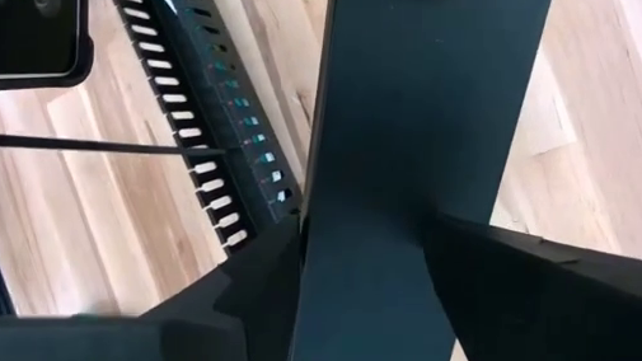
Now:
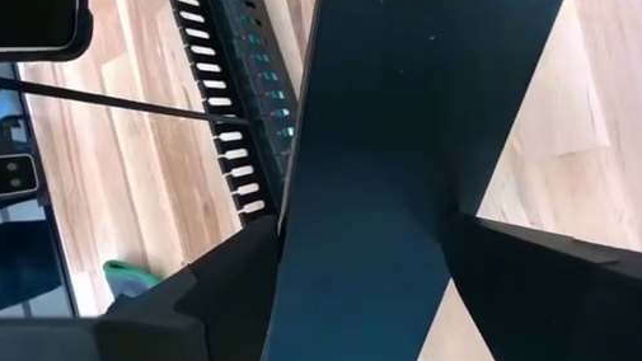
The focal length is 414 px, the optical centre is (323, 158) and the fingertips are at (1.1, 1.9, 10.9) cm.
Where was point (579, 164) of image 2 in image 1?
[551, 162]
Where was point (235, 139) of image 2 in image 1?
[210, 170]
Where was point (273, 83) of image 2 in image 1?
[246, 109]
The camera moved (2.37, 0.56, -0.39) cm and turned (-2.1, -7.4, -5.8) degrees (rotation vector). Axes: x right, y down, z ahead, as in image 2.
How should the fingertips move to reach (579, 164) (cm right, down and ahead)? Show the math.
Match in image 1: (551, 162)
Lens distortion: small
With the camera's turn undone = (551, 162) rotated by (2.1, 7.4, 5.8) degrees = (625, 174)
Disparity in x = 625 - 579 = 46 px
Pixels from centre = 625 - 323 = 302 px
Depth = (focal length · move right - pixels from centre · move ahead) / disparity = (414 · 2.37 - 302 · (-0.39)) / 46 = (981.18 - (-117.78)) / 46 = 1098.96 / 46 = 23.9 cm
Right of the camera = (x - centre x) · depth / focal length = (579 - 323) · 23.9 / 414 = 14.8 cm
Down from the camera = (y - centre y) · depth / focal length = (164 - 158) · 23.9 / 414 = 0.3 cm
Offset = (right, down, depth) - fingertips = (14.8, 0.3, 23.9) - (1.1, 1.9, 10.9) = (13.7, -1.6, 13.0) cm
Between the fingers? no
